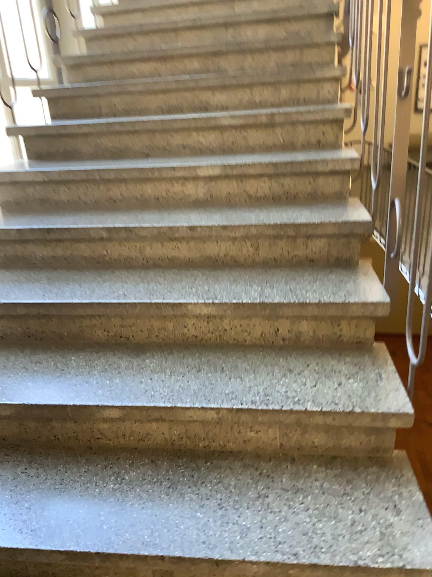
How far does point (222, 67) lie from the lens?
2518mm

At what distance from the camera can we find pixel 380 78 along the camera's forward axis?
61.1 inches

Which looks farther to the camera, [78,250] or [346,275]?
[78,250]

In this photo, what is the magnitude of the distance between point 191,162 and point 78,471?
133 cm

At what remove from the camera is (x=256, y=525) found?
1.09 metres

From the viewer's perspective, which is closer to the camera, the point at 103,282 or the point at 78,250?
the point at 103,282

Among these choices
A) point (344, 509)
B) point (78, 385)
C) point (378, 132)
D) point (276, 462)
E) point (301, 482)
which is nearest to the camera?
point (344, 509)

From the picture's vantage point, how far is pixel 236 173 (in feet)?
6.41

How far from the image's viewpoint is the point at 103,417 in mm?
1367

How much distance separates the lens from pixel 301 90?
232 centimetres

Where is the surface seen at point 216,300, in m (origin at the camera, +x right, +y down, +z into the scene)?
(0.00, 0.06, 1.50)

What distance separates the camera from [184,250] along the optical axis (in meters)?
1.75

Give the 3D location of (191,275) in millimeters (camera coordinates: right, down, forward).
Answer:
(-82, -25, 1649)

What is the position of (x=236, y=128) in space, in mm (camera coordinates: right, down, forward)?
(98, -710, 2217)

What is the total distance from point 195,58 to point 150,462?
2148 mm

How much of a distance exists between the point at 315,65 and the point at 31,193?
1.52 m

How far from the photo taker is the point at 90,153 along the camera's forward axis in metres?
2.27

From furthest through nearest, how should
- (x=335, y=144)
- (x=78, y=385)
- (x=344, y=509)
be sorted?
(x=335, y=144) > (x=78, y=385) > (x=344, y=509)

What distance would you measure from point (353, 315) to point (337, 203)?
1.78ft

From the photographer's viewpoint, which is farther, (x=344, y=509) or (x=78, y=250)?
(x=78, y=250)

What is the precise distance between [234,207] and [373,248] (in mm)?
572

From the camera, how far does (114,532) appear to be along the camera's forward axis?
1.09 m

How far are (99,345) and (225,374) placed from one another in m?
0.47
